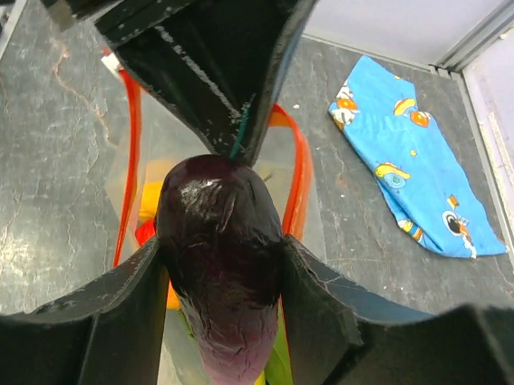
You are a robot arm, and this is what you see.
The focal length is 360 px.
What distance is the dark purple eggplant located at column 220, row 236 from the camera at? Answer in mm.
119 millimeters

